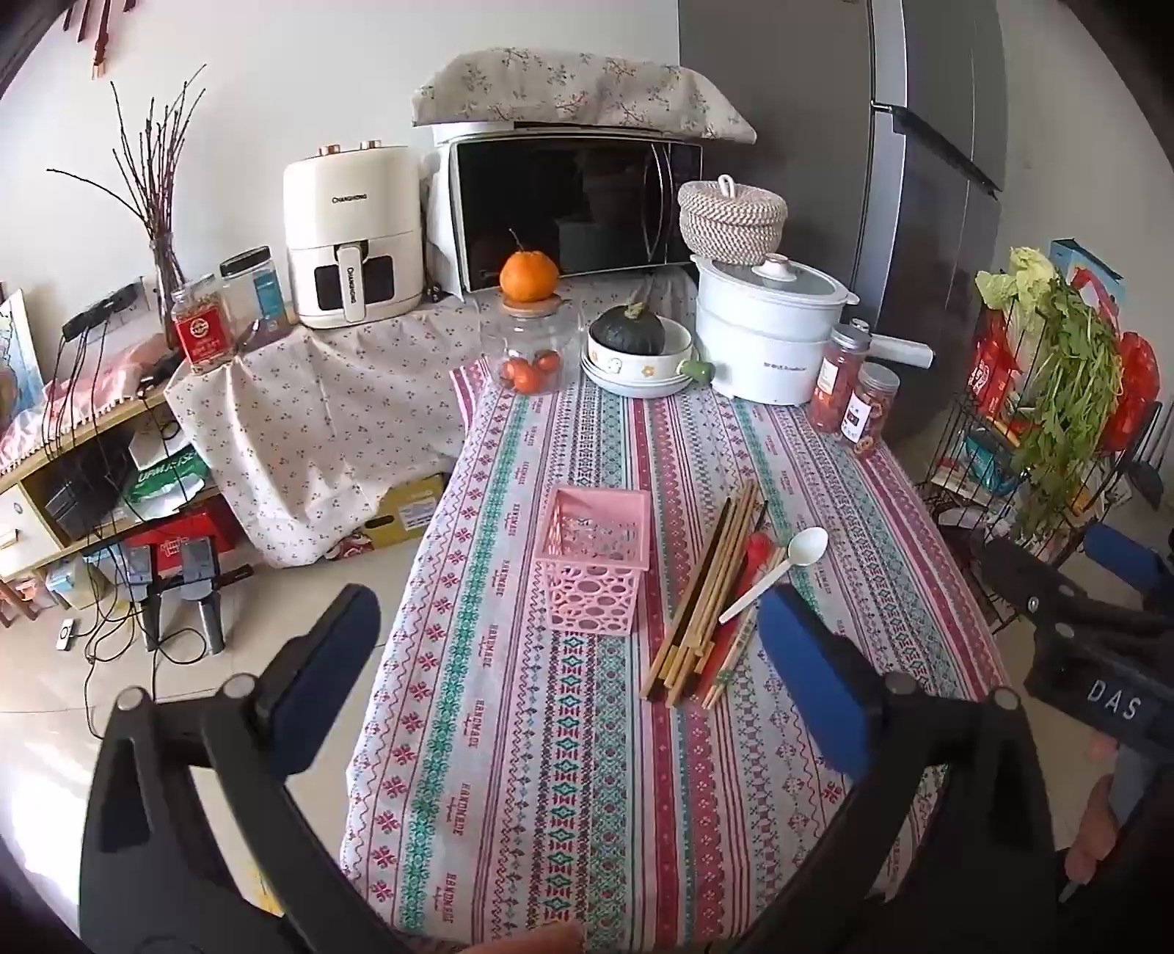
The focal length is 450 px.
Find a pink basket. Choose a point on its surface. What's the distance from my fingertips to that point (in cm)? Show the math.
Where the fingertips would meet: at (566, 579), depth ≈ 13.1 cm
Pink basket: at (605, 584), depth ≈ 30.8 cm
Forward = object depth - fingertip depth = 30.8 - 13.1 = 17.7 cm
Right of the fingertips ≈ 2.7 cm
Down from the fingertips ≈ 5.1 cm
Straight-line distance = √(forward² + right² + down²) = √(17.7² + 2.7² + 5.1²) = 18.6 cm
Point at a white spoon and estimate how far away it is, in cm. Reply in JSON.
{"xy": [808, 544], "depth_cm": 40.4}
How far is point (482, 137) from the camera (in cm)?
51.3
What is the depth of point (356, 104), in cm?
59.6
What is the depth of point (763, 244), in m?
0.544
